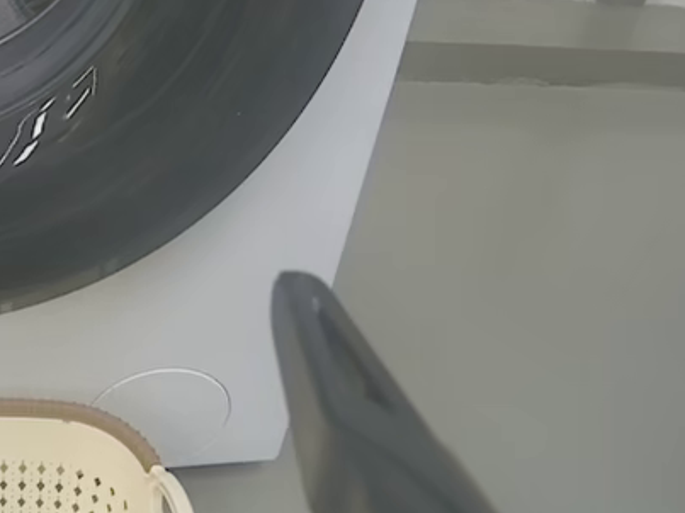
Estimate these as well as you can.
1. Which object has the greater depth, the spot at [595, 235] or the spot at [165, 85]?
the spot at [595, 235]
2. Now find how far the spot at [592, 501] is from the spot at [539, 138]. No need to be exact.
around 608 millimeters
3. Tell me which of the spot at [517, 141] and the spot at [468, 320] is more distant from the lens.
the spot at [517, 141]
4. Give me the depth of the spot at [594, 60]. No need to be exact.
around 1419 millimeters
